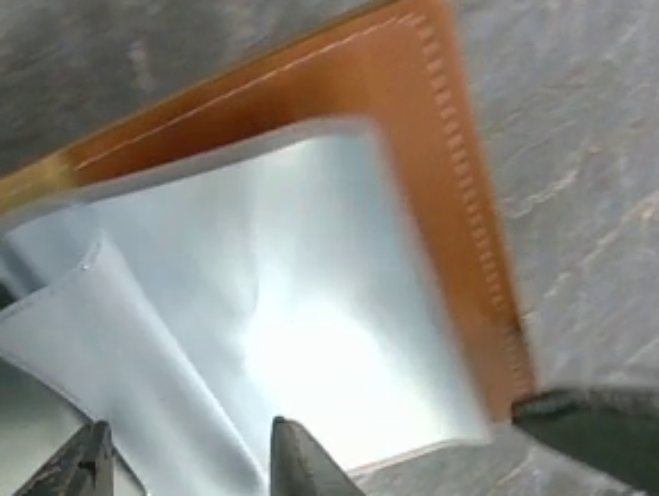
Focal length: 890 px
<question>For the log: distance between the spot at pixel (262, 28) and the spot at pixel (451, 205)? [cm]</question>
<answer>5.0</answer>
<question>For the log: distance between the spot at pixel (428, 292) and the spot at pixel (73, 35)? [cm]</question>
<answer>8.2</answer>
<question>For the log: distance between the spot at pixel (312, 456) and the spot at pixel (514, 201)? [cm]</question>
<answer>15.9</answer>
